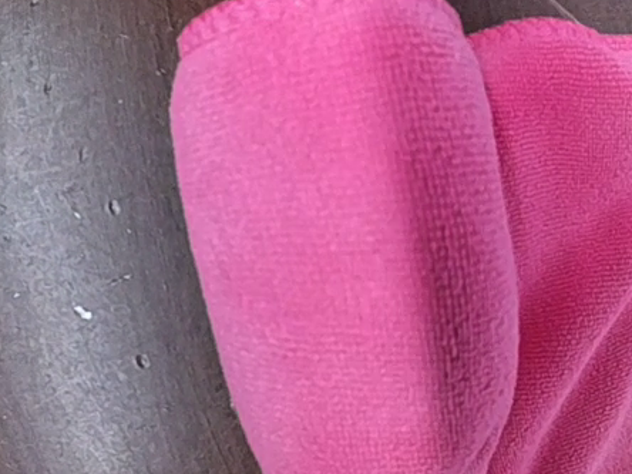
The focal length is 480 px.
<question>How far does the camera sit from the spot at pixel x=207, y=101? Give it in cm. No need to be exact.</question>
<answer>6 cm, roughly.</answer>
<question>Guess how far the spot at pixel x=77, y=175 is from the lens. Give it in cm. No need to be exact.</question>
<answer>11 cm from the camera.</answer>
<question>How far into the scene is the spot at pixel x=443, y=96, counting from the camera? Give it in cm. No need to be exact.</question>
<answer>Looks like 6 cm.</answer>
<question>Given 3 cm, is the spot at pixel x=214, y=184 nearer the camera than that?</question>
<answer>No.</answer>
